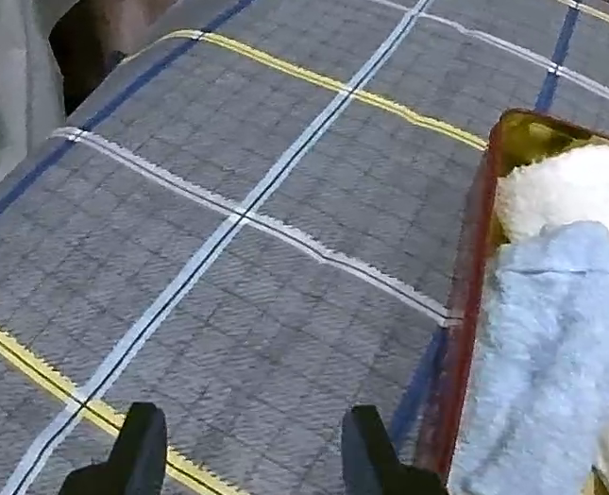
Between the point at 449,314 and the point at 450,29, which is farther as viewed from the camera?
the point at 450,29

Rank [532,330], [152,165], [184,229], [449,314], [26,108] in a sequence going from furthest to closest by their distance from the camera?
[26,108], [152,165], [184,229], [449,314], [532,330]

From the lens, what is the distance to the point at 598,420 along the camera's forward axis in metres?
0.166

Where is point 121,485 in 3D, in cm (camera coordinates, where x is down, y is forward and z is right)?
(3.8, 8.5, -2.9)

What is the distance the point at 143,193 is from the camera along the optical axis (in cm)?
26.0

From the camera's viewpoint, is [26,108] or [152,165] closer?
[152,165]

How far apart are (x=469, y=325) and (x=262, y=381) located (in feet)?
0.258

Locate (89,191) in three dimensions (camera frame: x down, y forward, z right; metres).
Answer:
(-0.027, 0.258, -0.100)

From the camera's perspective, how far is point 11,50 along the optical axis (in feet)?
2.026

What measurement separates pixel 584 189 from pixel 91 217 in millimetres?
214

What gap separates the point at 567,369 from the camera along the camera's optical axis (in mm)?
173

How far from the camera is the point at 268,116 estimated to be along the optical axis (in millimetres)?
298

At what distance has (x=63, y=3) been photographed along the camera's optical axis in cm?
68.6

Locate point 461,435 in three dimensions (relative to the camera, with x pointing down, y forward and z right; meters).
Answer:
(0.059, 0.174, 0.051)

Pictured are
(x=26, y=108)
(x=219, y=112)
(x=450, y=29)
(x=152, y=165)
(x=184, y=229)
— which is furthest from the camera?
(x=26, y=108)

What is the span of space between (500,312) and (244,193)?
12.8 centimetres

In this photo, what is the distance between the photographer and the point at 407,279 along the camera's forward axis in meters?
0.242

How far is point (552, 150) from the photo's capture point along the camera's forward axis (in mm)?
246

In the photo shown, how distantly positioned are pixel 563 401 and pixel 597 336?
0.026m

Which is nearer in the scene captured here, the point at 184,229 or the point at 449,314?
the point at 449,314

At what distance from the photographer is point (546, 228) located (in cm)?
21.0

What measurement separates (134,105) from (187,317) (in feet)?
0.443
